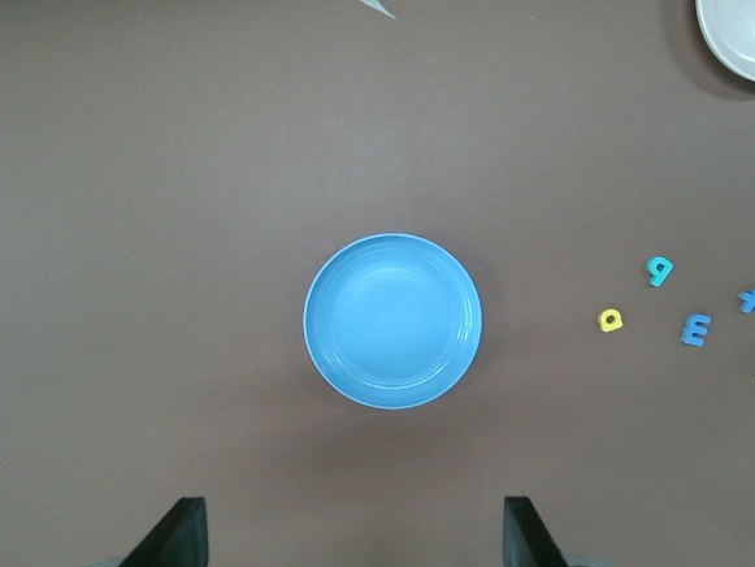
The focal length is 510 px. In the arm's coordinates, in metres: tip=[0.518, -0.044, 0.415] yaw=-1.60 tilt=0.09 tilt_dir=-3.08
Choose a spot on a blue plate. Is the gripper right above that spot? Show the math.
Blue plate: pixel (391, 311)
Going straight down, the gripper lands at: (376, 308)
Error right in the image ≈ 0.017 m
Error up in the image ≈ -0.005 m
Image right, in the arm's axes = (cos(yaw), sin(yaw)) = (cos(-1.60), sin(-1.60)) = (-0.029, -1.000)
Image up, in the arm's axes = (-sin(yaw), cos(yaw)) = (1.000, -0.029)
Move = error right * image right + error up * image up = 0.017 * (-0.029, -1.000) + (-0.005) * (1.000, -0.029) = (-0.005, -0.017) m
New position = tip + move = (0.518, -0.044) + (-0.005, -0.017) = (0.513, -0.061) m
Distance to move = sqrt((-0.005)^2 + (-0.017)^2) = 0.018 m
Lined up (within 0.02 m)? 0.018 < 0.02, so yes
